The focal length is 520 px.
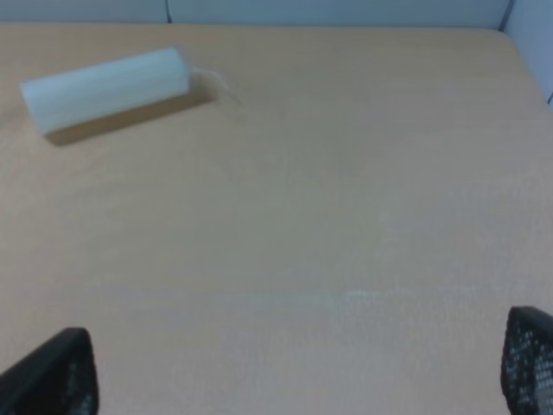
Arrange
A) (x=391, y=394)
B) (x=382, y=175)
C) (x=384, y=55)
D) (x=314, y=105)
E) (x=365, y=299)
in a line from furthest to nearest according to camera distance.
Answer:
(x=384, y=55)
(x=314, y=105)
(x=382, y=175)
(x=365, y=299)
(x=391, y=394)

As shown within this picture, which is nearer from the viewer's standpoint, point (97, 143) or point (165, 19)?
point (97, 143)

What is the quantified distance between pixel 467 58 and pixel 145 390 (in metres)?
0.507

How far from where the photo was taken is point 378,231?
44.8cm

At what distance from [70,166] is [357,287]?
10.80 inches

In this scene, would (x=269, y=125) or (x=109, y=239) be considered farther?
(x=269, y=125)

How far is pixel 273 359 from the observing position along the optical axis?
367 mm

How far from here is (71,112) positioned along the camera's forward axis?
47.4 cm

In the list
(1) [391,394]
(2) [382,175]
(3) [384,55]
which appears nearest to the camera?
(1) [391,394]

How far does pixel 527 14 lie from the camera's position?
60.4 centimetres

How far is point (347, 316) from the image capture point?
0.392m

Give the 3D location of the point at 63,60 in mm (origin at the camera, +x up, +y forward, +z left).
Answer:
(160, 575, 233)

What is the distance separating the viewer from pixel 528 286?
1.380 feet

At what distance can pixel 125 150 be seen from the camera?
0.492 m

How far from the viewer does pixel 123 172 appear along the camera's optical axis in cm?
47.4

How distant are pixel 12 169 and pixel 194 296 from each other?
0.211 metres

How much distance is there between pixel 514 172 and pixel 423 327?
20.3 cm

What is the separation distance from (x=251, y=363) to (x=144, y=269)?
113mm

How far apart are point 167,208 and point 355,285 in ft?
0.560

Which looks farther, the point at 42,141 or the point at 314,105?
the point at 314,105

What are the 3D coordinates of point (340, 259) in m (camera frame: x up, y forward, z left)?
(-0.042, 0.426, -0.050)

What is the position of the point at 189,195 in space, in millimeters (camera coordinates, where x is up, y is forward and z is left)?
(11, 461, 78)

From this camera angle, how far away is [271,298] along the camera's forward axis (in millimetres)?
398
